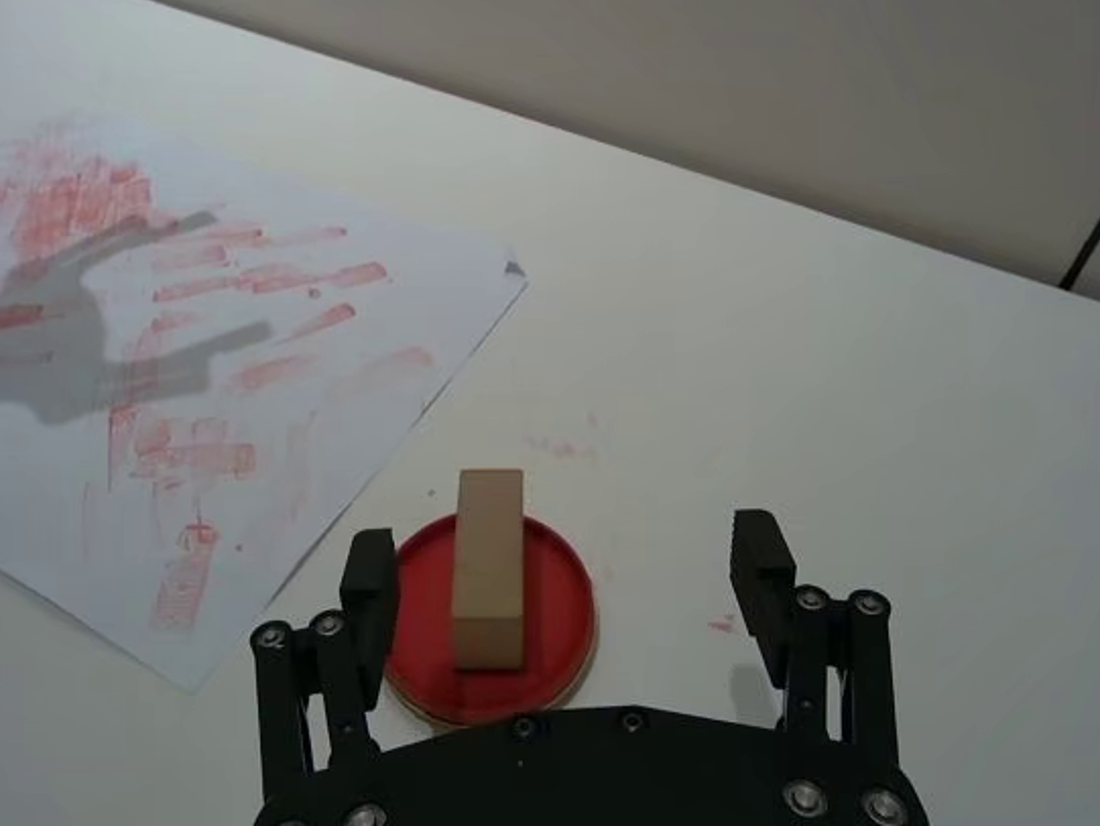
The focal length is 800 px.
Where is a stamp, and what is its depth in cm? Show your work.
Pixel: (489, 566)
Endpoints: (487, 468), (487, 670)
Size in the image = 670 - 468 = 202 px
True size ≈ 5.5 cm
Distance from the camera = focal length * true size / size in the image = 800 * 5.5 / 202 = 21.8 cm
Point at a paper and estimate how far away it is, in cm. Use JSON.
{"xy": [37, 328], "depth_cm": 32.3}
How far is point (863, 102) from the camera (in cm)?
34.4
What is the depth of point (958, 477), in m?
0.28
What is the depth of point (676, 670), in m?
0.23
